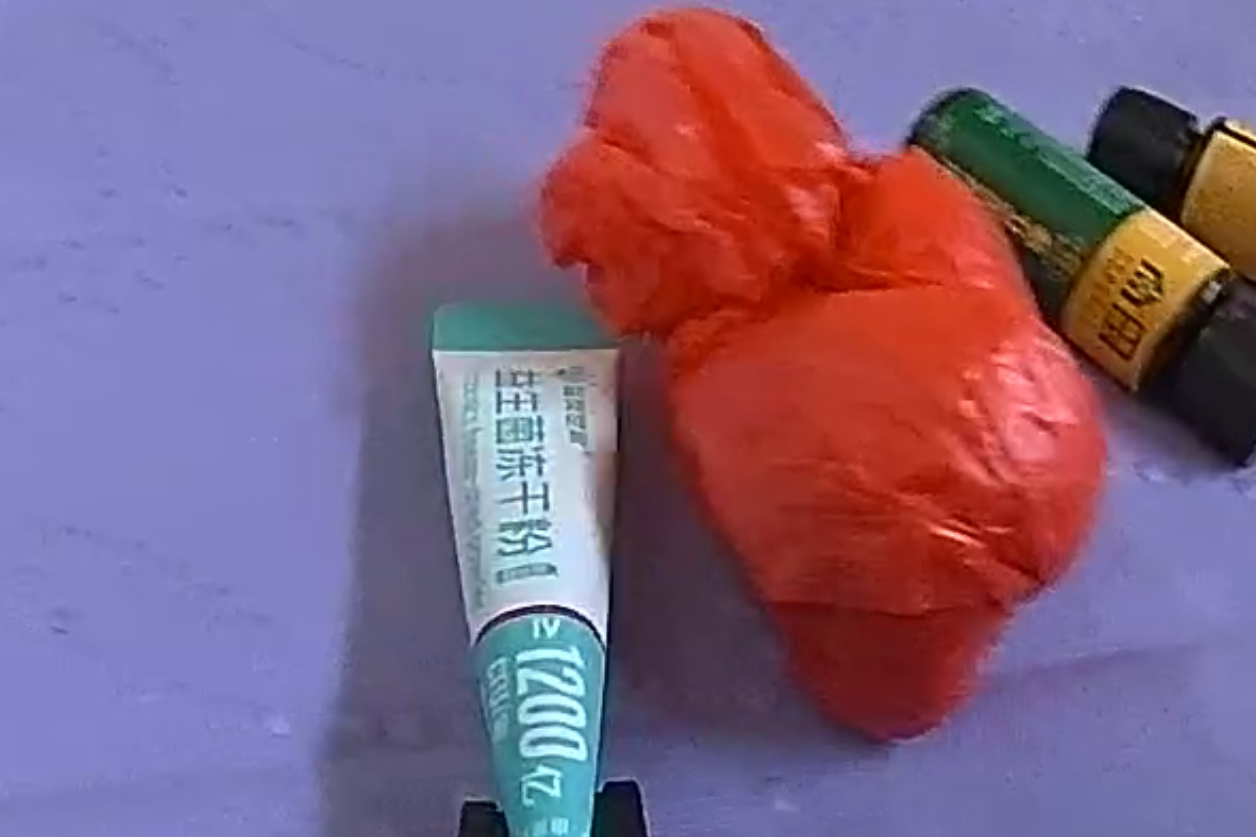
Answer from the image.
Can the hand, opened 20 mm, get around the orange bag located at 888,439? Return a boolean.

False

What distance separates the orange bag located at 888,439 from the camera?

Approximately 12.1 cm.

